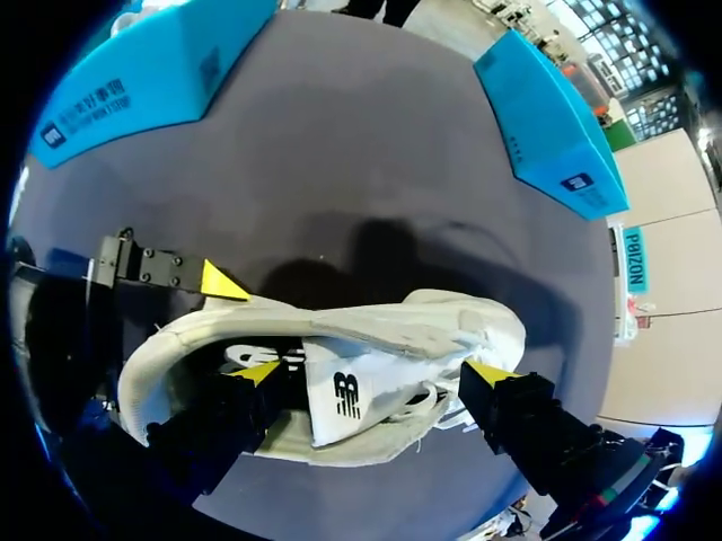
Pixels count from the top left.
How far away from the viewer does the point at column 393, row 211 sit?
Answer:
21.1 centimeters
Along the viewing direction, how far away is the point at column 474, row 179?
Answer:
25.5 centimeters
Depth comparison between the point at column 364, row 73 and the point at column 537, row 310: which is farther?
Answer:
The point at column 537, row 310
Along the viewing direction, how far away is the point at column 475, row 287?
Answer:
23.8 centimeters
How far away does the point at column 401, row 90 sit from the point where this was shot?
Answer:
23.4 centimeters
